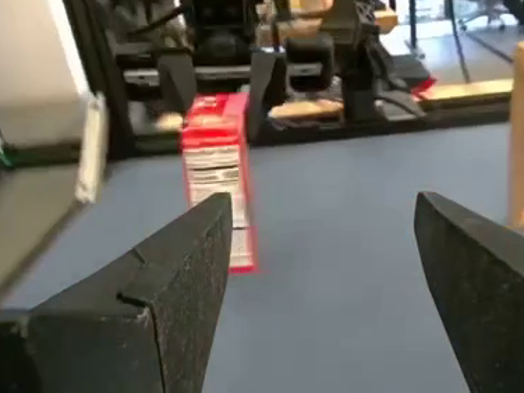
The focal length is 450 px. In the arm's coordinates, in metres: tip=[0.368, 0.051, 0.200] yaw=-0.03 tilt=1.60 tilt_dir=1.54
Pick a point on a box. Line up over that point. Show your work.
Box: at (212, 137)
Going straight down, the gripper lands: below the picture
Error right in the picture ≈ -0.065 m
Error up in the picture ≈ 0.180 m
Picture right, in the arm's axes = (cos(yaw), sin(yaw)) = (cos(-0.03), sin(-0.03)) = (1.000, -0.030)
Picture up, in the arm's axes = (-sin(yaw), cos(yaw)) = (0.030, 1.000)
Move = error right · picture right + error up · picture up = -0.065 · (1.000, -0.030) + 0.180 · (0.030, 1.000) = (-0.060, 0.182) m
Goal = tip + move = (0.368, 0.051) + (-0.060, 0.182) = (0.308, 0.233) m
Length of the move = √((-0.060)² + 0.182²) = 0.192 m
Already lined up (within 0.02 m)? 0.192 ≥ 0.02, so no
